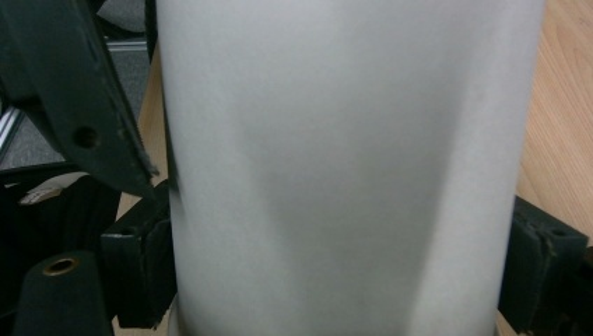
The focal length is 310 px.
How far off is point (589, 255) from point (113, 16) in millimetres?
1575

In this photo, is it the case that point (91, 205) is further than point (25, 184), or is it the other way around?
point (25, 184)

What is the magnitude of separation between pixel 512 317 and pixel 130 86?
1.23 meters

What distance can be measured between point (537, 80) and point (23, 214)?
1.429ft

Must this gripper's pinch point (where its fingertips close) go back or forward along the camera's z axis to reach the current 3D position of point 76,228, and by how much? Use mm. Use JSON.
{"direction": "forward", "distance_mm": 151}

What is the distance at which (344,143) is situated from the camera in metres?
0.05

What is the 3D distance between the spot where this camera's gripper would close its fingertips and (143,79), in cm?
117.8

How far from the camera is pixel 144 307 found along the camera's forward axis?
0.07 meters

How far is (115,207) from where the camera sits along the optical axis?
0.29 m

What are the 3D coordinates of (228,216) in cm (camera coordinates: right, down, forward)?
(-1.2, 0.9, 5.3)

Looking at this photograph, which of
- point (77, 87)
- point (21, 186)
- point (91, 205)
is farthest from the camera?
point (21, 186)

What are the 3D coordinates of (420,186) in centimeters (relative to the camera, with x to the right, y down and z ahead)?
(2.0, 0.3, 5.0)

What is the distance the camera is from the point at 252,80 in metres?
0.05

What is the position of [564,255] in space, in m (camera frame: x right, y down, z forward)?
(0.054, 0.018, 0.061)

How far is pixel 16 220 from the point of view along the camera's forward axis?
0.783ft

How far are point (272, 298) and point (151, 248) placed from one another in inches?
1.20

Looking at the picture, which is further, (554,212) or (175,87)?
(554,212)

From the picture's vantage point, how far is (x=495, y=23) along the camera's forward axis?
4.4 centimetres

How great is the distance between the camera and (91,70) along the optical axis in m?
0.04

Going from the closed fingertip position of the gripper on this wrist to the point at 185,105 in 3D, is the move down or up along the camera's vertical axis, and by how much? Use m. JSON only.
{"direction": "up", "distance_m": 0.017}

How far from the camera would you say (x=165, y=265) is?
0.239 feet

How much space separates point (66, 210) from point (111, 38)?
120.1 cm

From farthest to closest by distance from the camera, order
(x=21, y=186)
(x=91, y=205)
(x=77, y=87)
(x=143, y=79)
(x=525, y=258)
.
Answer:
(x=143, y=79)
(x=21, y=186)
(x=91, y=205)
(x=525, y=258)
(x=77, y=87)

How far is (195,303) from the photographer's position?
6.3 cm

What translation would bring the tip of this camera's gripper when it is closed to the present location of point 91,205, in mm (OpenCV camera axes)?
(-203, 29, 174)

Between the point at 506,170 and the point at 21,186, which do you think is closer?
the point at 506,170

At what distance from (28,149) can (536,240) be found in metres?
1.24
